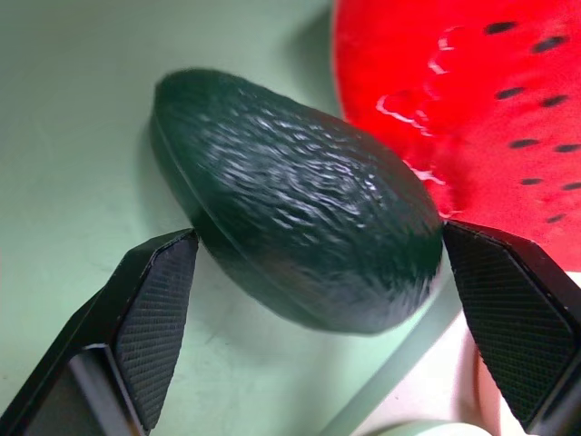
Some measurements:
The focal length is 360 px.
shallower of point (203, 314) and point (321, 279): point (321, 279)
Distance (point (203, 314), point (230, 236)) (millimeters): 52
point (230, 236) or point (352, 395) farther away: point (352, 395)
point (419, 102) depth from viewpoint (millimeters): 114
